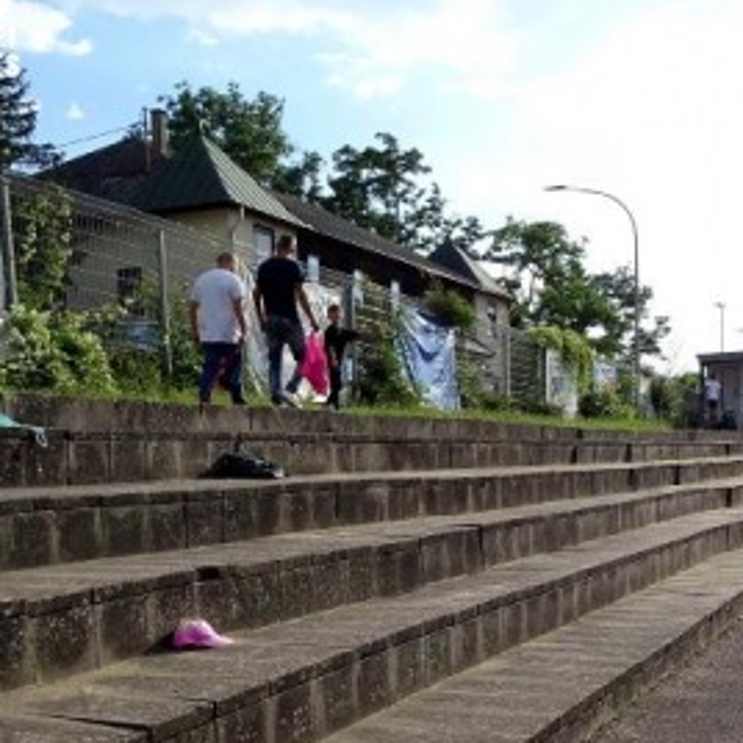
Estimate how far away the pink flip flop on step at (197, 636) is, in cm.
408.4
